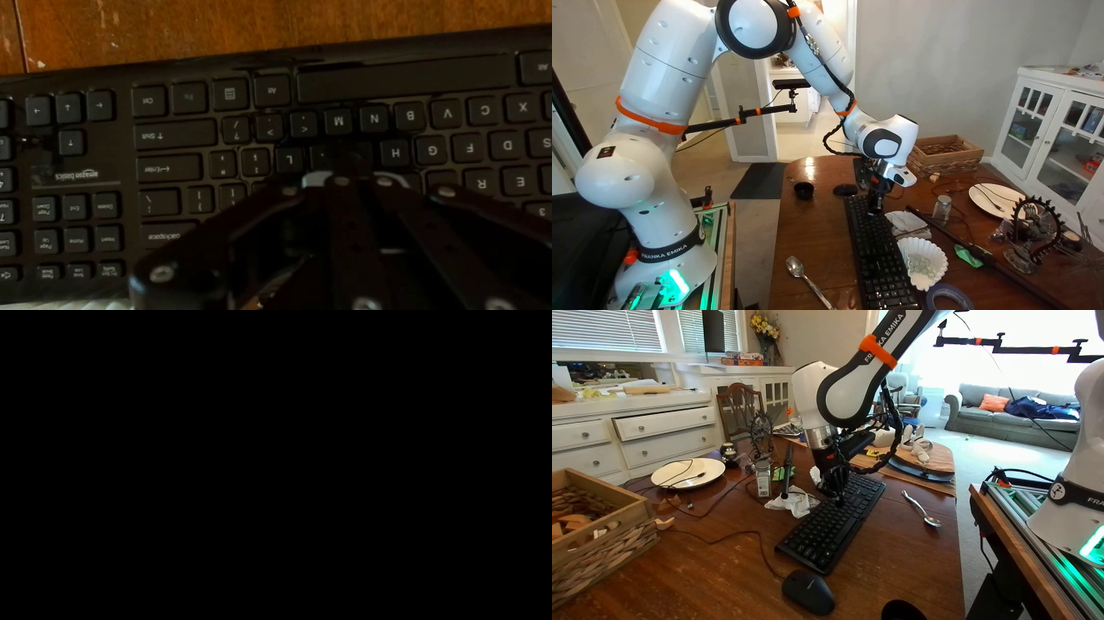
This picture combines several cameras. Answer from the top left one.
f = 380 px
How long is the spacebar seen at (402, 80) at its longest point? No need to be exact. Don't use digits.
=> four inches
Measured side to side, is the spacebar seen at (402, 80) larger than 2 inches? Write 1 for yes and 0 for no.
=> 0
